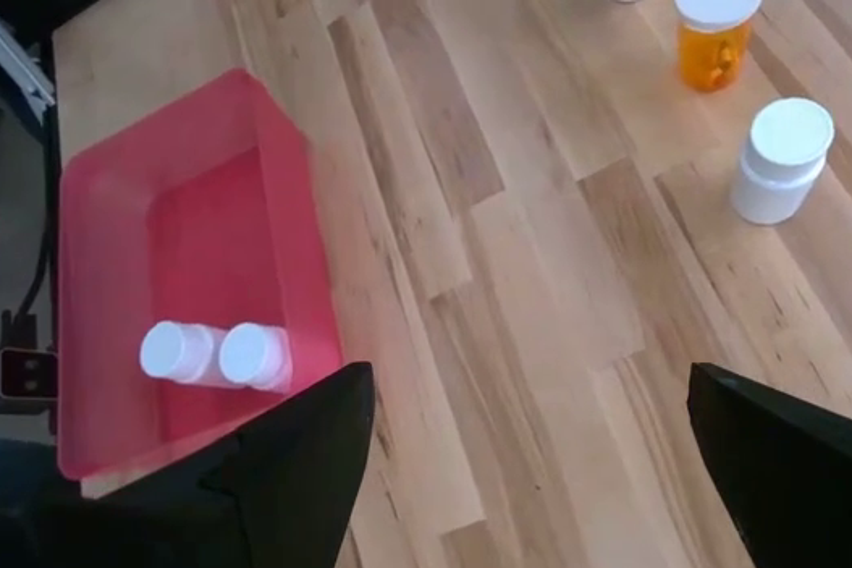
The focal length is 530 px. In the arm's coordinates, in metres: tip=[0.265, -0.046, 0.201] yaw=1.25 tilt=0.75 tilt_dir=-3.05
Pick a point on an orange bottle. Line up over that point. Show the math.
Orange bottle: pixel (715, 26)
Spot straight below the gripper: (635, 432)
Offset right in the image ≈ 0.064 m
Offset up in the image ≈ 0.204 m
Image right, in the arm's axes = (cos(yaw), sin(yaw)) = (cos(1.25), sin(1.25)) = (0.315, 0.949)
Image up, in the arm's axes = (-sin(yaw), cos(yaw)) = (-0.949, 0.315)
Move = offset right * image right + offset up * image up = 0.064 * (0.315, 0.949) + 0.204 * (-0.949, 0.315) = (-0.173, 0.125) m
Target = tip + move = (0.265, -0.046) + (-0.173, 0.125) = (0.092, 0.079) m
Length of the move = sqrt((-0.173)^2 + 0.125^2) = 0.213 m
Lined up before the move (within 0.02 m)? 0.213 >= 0.02, so no
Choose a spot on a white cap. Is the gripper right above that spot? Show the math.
White cap: pixel (256, 350)
Spot straight below the gripper: (635, 432)
Offset right in the image ≈ -0.204 m
Offset up in the image ≈ 0.045 m
Image right, in the arm's axes = (cos(yaw), sin(yaw)) = (cos(1.25), sin(1.25)) = (0.315, 0.949)
Image up, in the arm's axes = (-sin(yaw), cos(yaw)) = (-0.949, 0.315)
Move = offset right * image right + offset up * image up = -0.204 * (0.315, 0.949) + 0.045 * (-0.949, 0.315) = (-0.107, -0.179) m
Target = tip + move = (0.265, -0.046) + (-0.107, -0.179) = (0.158, -0.225) m
Length of the move = sqrt((-0.107)^2 + (-0.179)^2) = 0.209 m
Lined up (within 0.02 m)? 0.209 >= 0.02, so no
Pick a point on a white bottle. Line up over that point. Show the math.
White bottle: pixel (794, 130)
Spot straight below the gripper: (635, 432)
Offset right in the image ≈ 0.089 m
Offset up in the image ≈ 0.131 m
Image right, in the arm's axes = (cos(yaw), sin(yaw)) = (cos(1.25), sin(1.25)) = (0.315, 0.949)
Image up, in the arm's axes = (-sin(yaw), cos(yaw)) = (-0.949, 0.315)
Move = offset right * image right + offset up * image up = 0.089 * (0.315, 0.949) + 0.131 * (-0.949, 0.315) = (-0.096, 0.126) m
Target = tip + move = (0.265, -0.046) + (-0.096, 0.126) = (0.169, 0.080) m
Length of the move = sqrt((-0.096)^2 + 0.126^2) = 0.158 m
Lined up before the move (within 0.02 m)? 0.158 >= 0.02, so no
